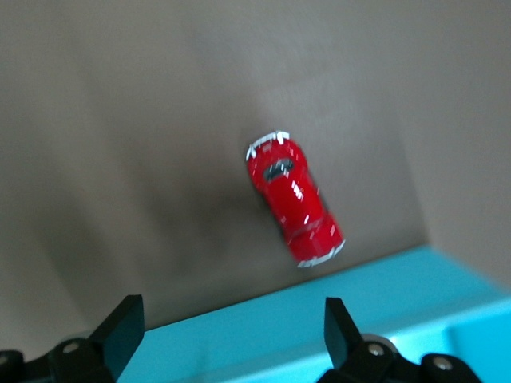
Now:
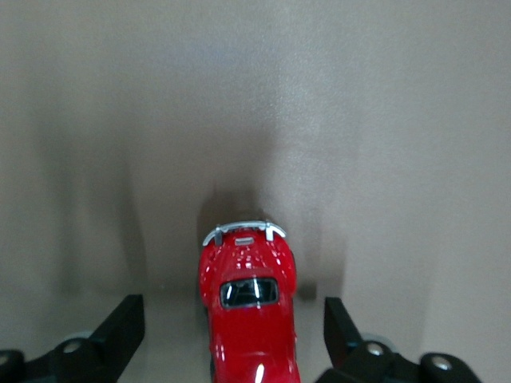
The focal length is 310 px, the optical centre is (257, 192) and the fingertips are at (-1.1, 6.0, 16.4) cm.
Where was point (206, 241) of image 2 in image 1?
[247, 157]
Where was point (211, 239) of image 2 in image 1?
[250, 154]
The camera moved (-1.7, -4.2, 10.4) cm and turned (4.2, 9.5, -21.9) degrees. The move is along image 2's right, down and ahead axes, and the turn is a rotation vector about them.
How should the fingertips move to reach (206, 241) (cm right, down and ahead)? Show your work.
In image 1: (247, 157)
Lens distortion: small
Corrected for the turn = (247, 157) rotated by (-4.2, -9.5, 21.9) degrees = (206, 168)
Disparity in y = 168 − 241 = -73 px
Pixels from centre = 168 − 192 = -24 px
Depth = (focal length × move down − pixels from centre × move ahead) ÷ disparity = (310 × (-4.2) − (-24) × 10.4) ÷ (-73) = (-1302 − (-249.6)) ÷ (-73) = -1052.4 ÷ (-73) = 14.4 cm
Right of the camera = (x − centre x) × depth ÷ focal length = (206 − 257) × 14.4 ÷ 310 = -2.4 cm
Down from the camera = (y − centre y) × depth ÷ focal length = (241 − 192) × 14.4 ÷ 310 = 2.3 cm
From the fingertips = (right, down, depth) − fingertips = (-2.4, 2.3, 14.4) − (-1.1, 6.0, 16.4) = (-1.3, -3.7, -2.0) cm
Is that point where the fingertips would close? no
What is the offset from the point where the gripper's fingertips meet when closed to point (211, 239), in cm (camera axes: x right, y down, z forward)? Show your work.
In image 1: (250, 154)
Lens distortion: small
Corrected for the turn = (250, 154) rotated by (-4.2, -9.5, 21.9) degrees = (210, 166)
Disparity in y = 166 − 239 = -73 px
Pixels from centre = 166 − 192 = -26 px
Depth = (focal length × move down − pixels from centre × move ahead) ÷ disparity = (310 × (-4.2) − (-26) × 10.4) ÷ (-73) = (-1302 − (-270.4)) ÷ (-73) = -1031.6 ÷ (-73) = 14.1 cm
Right of the camera = (x − centre x) × depth ÷ focal length = (211 − 257) × 14.1 ÷ 310 = -2.1 cm
Down from the camera = (y − centre y) × depth ÷ focal length = (239 − 192) × 14.1 ÷ 310 = 2.1 cm
From the fingertips = (right, down, depth) − fingertips = (-2.1, 2.1, 14.1) − (-1.1, 6.0, 16.4) = (-1.0, -3.9, -2.3) cm
Is that point where the fingertips would close? no
